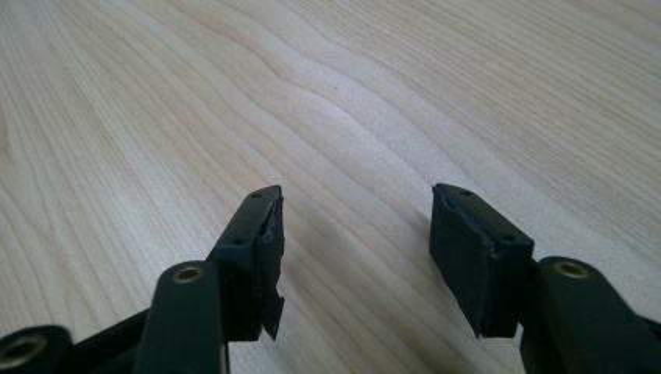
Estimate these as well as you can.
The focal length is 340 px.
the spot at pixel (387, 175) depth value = 12.0 cm.
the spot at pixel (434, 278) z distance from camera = 10.6 cm.
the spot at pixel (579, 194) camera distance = 11.0 cm.
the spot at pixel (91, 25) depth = 16.8 cm.
